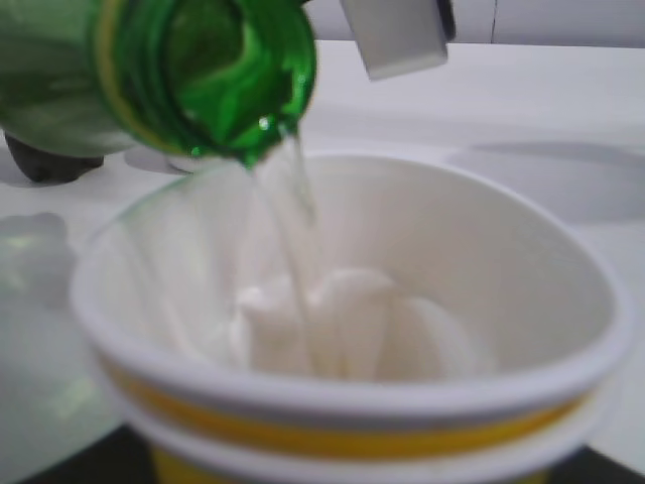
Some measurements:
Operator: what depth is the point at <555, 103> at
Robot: 42.2 centimetres
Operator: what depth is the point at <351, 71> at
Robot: 53.3 centimetres
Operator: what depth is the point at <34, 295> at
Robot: 24.6 centimetres
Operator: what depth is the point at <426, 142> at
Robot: 37.4 centimetres
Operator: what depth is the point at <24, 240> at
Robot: 28.9 centimetres
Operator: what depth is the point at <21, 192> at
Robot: 34.1 centimetres
